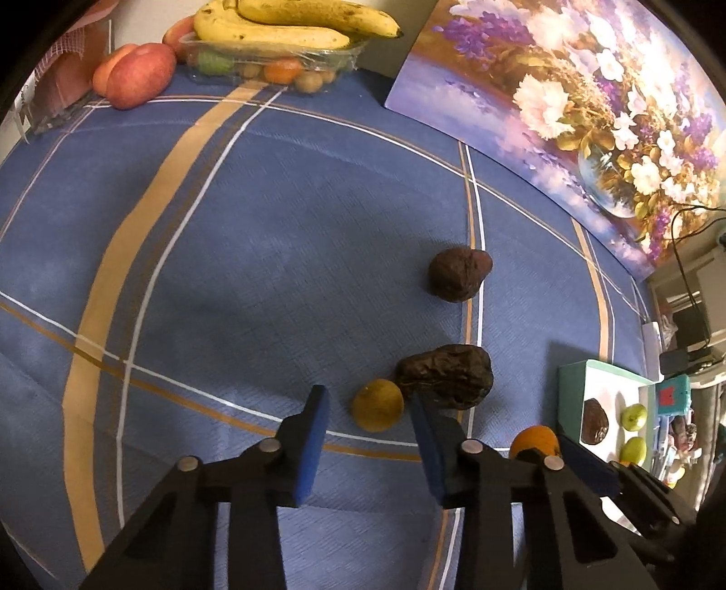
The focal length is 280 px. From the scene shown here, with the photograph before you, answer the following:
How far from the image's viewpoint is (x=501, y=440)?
0.164 metres

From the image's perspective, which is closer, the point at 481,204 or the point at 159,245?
the point at 159,245

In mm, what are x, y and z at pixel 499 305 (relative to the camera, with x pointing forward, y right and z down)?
(192, 99, -11)

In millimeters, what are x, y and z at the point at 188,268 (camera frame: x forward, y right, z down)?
(128, -98, -28)

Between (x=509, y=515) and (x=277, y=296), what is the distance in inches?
5.40

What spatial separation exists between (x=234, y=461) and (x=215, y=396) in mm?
62

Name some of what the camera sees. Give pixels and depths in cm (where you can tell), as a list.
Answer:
- flower painting [590,100]
- wrinkled dark date [447,375]: 13.8 cm
- small yellow fruit [377,405]: 12.5 cm

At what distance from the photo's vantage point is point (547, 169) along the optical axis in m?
0.252

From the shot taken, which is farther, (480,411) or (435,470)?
(480,411)

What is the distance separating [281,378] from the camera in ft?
0.433

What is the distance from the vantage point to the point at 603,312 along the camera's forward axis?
0.829 ft

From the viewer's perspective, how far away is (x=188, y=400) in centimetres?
11.3

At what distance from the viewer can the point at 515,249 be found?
0.712 feet

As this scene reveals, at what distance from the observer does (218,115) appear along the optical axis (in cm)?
16.0

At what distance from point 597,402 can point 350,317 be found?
9.46 inches

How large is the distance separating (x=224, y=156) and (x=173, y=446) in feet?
0.604

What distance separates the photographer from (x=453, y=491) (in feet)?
0.204

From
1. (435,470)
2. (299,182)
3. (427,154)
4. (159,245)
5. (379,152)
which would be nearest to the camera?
(435,470)
